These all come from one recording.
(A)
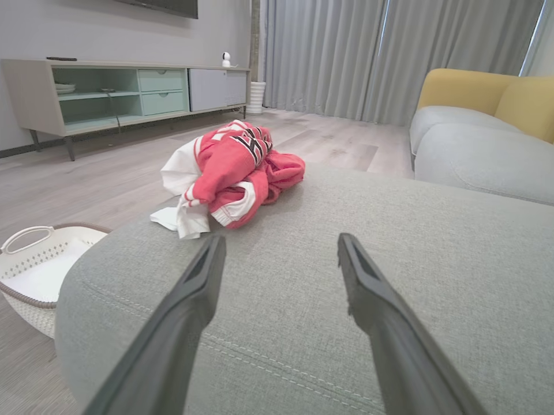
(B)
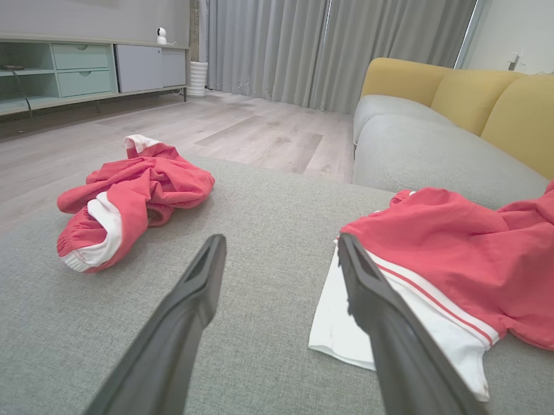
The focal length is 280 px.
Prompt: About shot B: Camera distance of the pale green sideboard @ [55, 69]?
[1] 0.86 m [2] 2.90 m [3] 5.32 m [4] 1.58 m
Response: 4

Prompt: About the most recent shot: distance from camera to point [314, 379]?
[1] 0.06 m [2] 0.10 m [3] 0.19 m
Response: 3

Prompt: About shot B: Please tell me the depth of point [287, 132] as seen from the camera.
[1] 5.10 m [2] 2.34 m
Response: 2

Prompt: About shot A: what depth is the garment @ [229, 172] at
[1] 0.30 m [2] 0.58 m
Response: 1

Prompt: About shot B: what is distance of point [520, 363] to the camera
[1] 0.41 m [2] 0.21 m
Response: 2

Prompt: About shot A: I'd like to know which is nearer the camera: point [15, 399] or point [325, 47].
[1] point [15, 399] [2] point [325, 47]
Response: 1

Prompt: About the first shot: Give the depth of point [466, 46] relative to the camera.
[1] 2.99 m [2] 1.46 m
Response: 1

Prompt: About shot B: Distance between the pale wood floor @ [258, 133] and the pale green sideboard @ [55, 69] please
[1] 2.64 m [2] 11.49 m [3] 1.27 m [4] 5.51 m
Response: 3

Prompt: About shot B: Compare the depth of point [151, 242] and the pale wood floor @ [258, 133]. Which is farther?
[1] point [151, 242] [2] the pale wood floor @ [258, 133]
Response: 2

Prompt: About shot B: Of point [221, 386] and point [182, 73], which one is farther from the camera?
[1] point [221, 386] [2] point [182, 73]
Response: 2

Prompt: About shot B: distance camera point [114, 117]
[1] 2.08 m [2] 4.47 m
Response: 1

